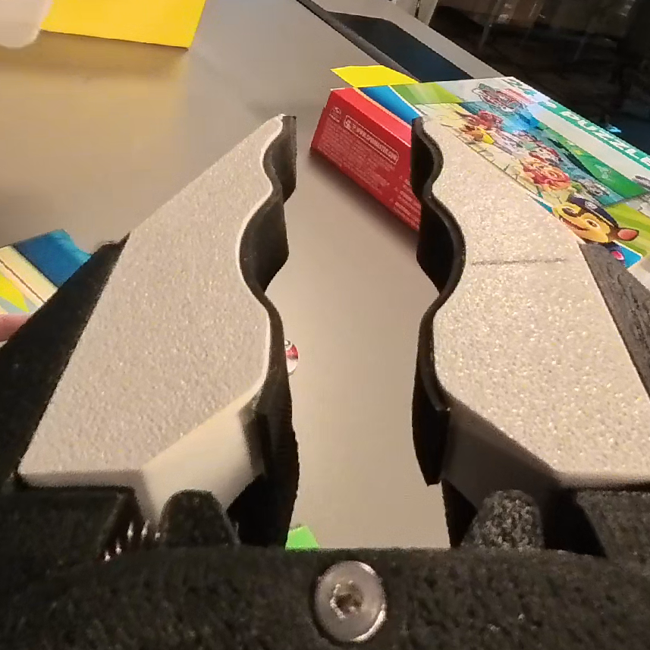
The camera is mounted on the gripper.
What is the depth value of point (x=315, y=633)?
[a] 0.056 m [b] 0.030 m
[a]
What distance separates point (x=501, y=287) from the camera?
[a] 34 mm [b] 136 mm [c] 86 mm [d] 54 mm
[c]
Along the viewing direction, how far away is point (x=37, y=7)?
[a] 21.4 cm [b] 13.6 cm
[a]
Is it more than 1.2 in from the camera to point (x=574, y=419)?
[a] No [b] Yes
[b]
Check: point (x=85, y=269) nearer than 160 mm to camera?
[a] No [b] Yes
[b]
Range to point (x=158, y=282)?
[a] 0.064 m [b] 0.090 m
[b]
